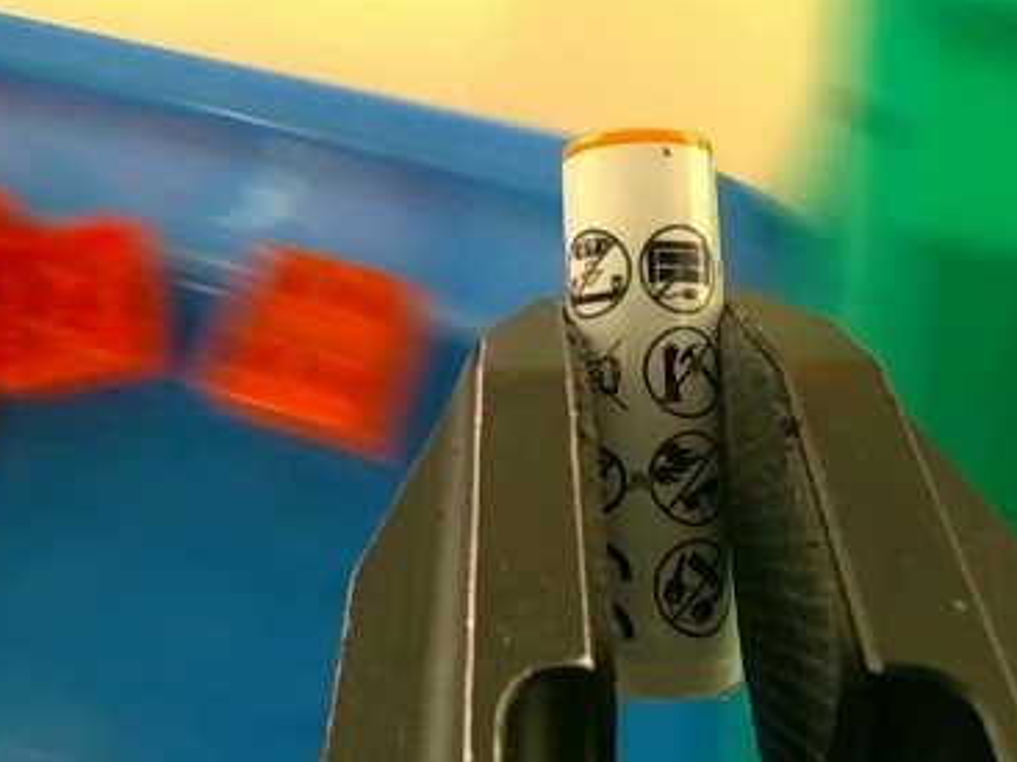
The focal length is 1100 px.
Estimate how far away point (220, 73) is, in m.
0.224
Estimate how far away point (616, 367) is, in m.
0.091
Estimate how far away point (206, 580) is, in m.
0.203
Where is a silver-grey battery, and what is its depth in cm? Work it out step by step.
Pixel: (644, 430)
Edges: (637, 131), (661, 696)
Size in the image = √((661 - 637)² + (696 - 131)²) = 566 px
Real size ≈ 4.7 cm
Distance from the camera = focal length · real size / size in the image = 1100 · 4.7 / 566 = 9.1 cm
